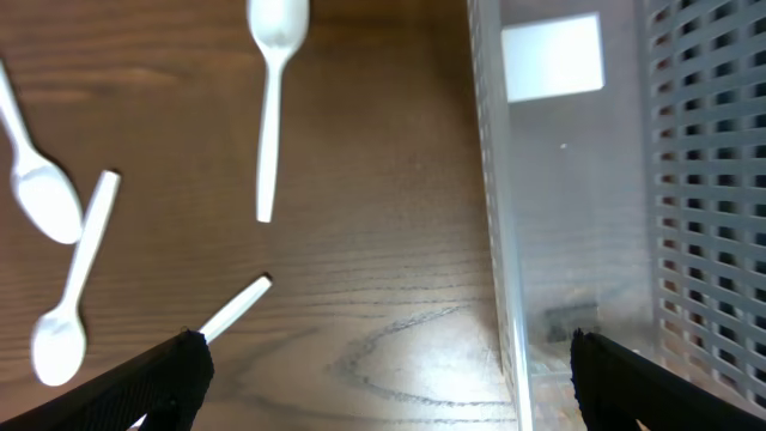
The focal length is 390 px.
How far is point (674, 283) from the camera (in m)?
0.236
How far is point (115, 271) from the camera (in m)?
0.274
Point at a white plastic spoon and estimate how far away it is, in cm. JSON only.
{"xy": [56, 334], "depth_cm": 27.8}
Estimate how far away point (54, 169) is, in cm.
26.4
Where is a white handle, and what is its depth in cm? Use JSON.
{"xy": [269, 113], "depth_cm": 25.6}
